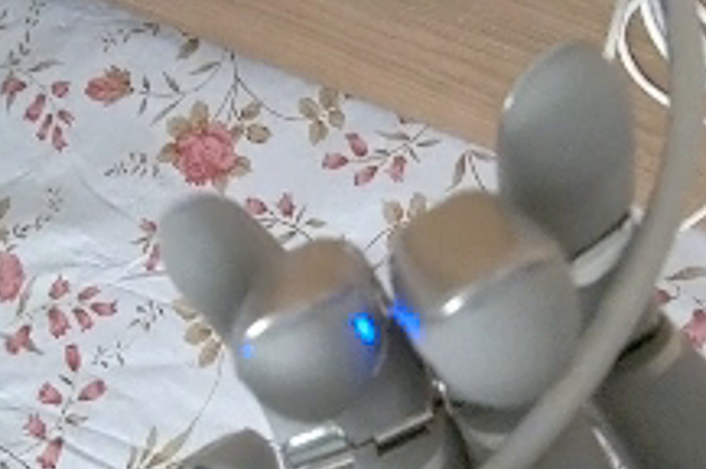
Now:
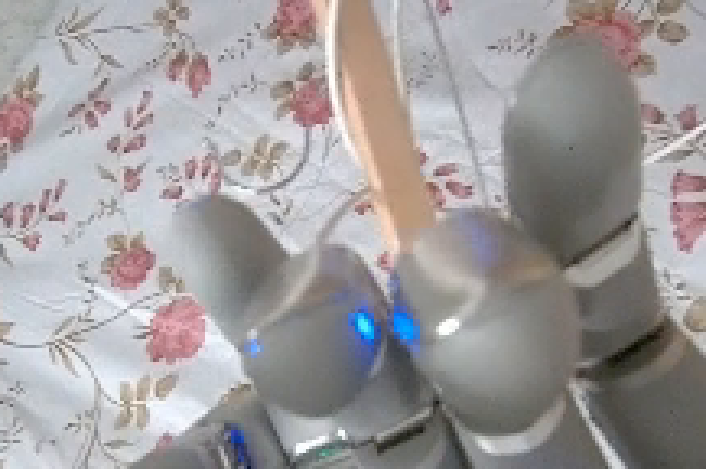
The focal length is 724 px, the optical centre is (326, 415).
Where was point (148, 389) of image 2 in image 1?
out of view
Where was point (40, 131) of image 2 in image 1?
out of view
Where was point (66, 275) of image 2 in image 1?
out of view
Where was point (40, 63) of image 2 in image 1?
out of view
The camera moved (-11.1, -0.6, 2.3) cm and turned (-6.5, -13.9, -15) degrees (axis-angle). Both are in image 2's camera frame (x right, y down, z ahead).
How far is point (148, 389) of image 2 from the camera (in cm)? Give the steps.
In image 1: out of view, so can't triangulate
Estimated depth ≈ 64.7 cm
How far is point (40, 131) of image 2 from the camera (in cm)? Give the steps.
In image 1: out of view, so can't triangulate
Estimated depth ≈ 79.0 cm
